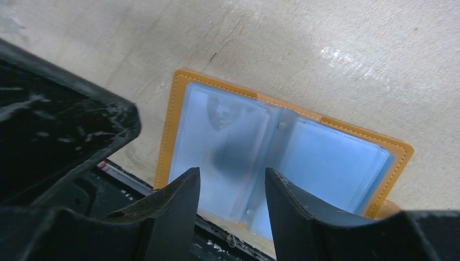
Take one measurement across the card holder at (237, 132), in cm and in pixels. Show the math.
Physical size: about 15.9 cm
Opposite edges: (163, 132), (378, 204)
Apparent size = sqrt((378 - 163)^2 + (204 - 132)^2) = 227 px
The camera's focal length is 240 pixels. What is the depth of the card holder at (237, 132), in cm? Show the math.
Distance = focal length * physical size / apparent size = 240 * 15.9 / 227 = 16.8 cm
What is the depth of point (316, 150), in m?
0.146
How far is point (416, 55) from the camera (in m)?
0.130
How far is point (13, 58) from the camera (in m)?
0.051
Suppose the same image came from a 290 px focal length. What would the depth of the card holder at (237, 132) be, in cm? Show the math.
Distance = focal length * physical size / apparent size = 290 * 15.9 / 227 = 20.3 cm
